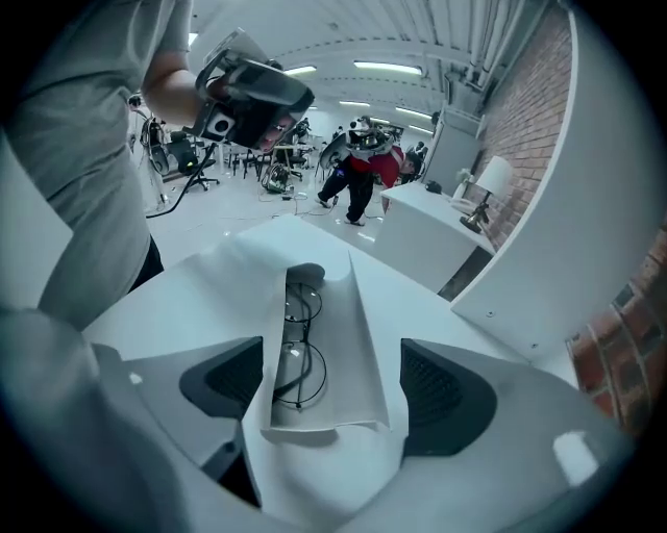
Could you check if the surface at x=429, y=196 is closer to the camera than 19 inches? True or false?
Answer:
False.
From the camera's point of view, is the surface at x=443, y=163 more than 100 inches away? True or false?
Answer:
False.
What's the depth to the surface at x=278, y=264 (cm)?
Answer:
Around 21.8 centimetres.
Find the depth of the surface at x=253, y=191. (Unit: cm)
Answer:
Looks like 231.8 centimetres.
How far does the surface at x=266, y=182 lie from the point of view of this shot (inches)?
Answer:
Close to 85.9 inches.
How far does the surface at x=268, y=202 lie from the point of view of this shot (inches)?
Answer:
Looks like 81.6 inches.
